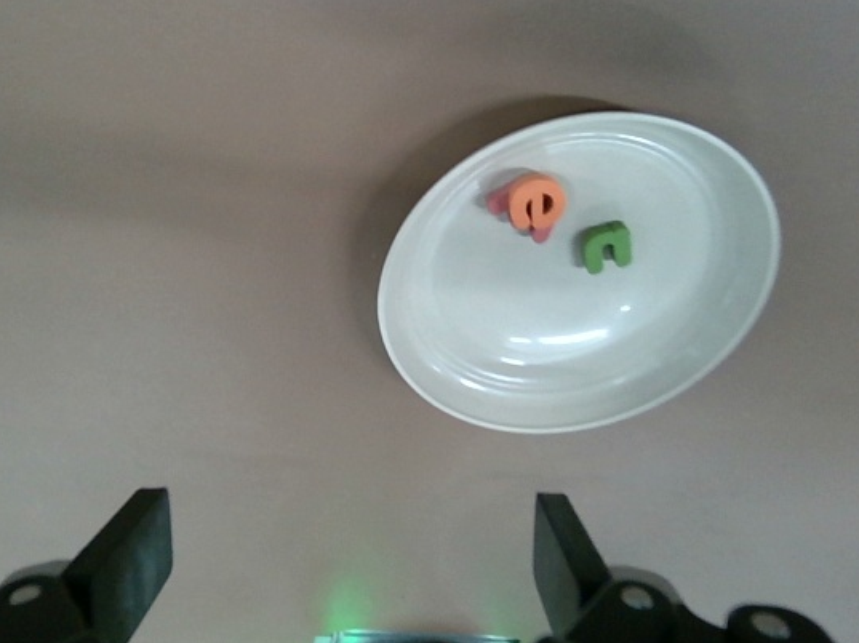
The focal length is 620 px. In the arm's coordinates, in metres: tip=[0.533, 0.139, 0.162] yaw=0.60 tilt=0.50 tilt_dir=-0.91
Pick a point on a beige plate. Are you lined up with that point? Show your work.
Beige plate: at (651, 344)
Going straight down, the gripper lands at: (360, 205)
Offset right in the image ≈ 0.162 m
Offset up in the image ≈ -0.091 m
Image right, in the arm's axes = (cos(yaw), sin(yaw)) = (cos(0.60), sin(0.60)) = (0.825, 0.565)
Image up, in the arm's axes = (-sin(yaw), cos(yaw)) = (-0.565, 0.825)
Move = offset right × image right + offset up × image up = 0.162 × (0.825, 0.565) + (-0.091) × (-0.565, 0.825) = (0.185, 0.016) m
Goal = tip + move = (0.533, 0.139) + (0.185, 0.016) = (0.718, 0.155) m
Distance to move = √(0.185² + 0.016²) = 0.186 m
Lined up (within 0.02 m)? 0.186 ≥ 0.02, so no
